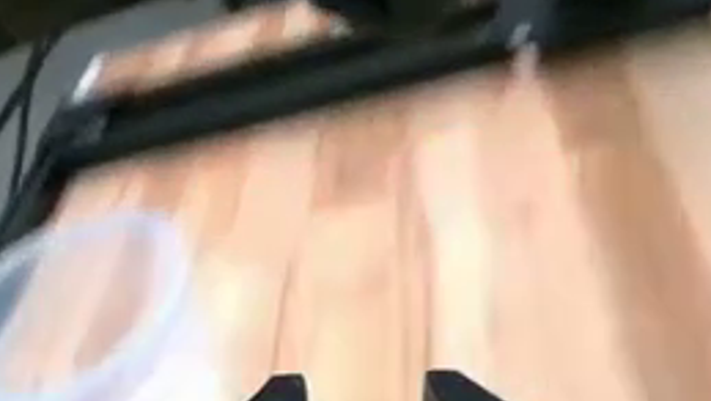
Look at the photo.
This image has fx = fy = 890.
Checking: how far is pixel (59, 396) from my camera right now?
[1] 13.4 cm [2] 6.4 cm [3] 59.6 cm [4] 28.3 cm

[4] 28.3 cm

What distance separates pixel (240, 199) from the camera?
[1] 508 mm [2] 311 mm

[1] 508 mm

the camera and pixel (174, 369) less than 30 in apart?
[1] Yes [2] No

[1] Yes

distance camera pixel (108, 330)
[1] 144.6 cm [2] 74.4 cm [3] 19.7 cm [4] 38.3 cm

[4] 38.3 cm

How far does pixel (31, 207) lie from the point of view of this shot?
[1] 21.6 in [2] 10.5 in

[1] 21.6 in

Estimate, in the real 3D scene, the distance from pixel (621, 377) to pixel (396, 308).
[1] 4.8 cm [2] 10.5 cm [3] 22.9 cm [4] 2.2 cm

[2] 10.5 cm

